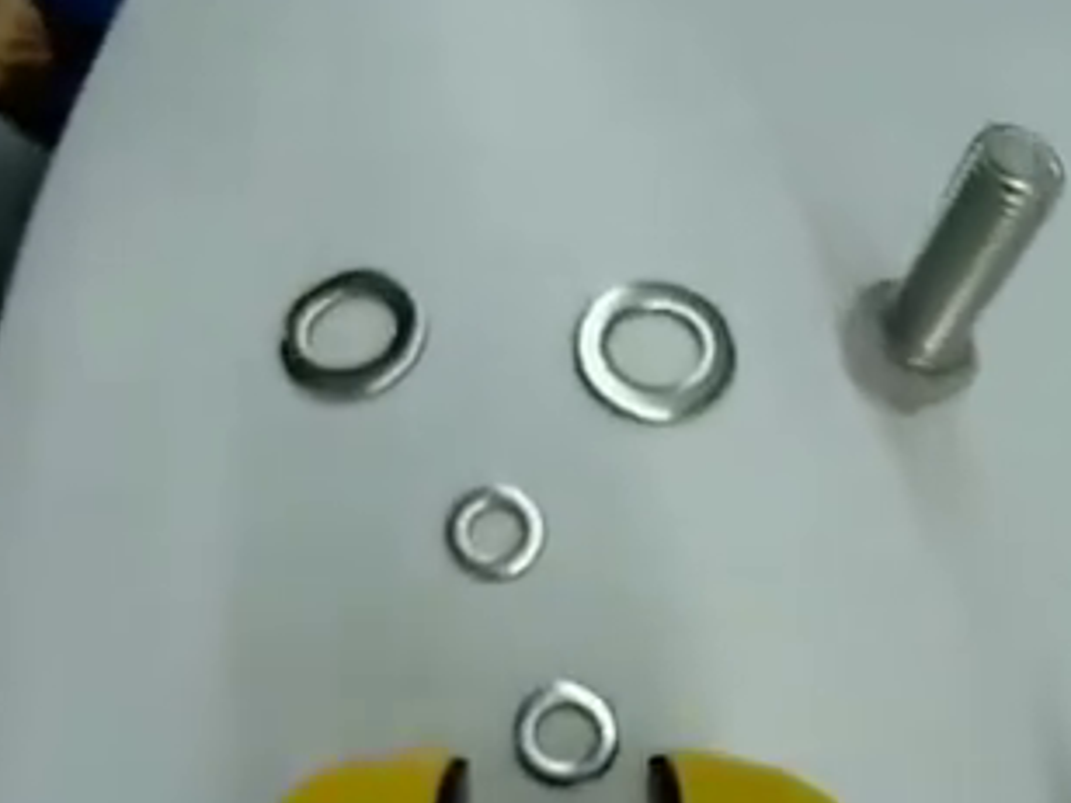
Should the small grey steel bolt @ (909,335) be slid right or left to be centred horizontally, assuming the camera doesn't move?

Left

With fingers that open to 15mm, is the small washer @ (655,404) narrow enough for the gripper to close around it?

No

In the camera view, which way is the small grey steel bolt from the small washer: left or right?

Right

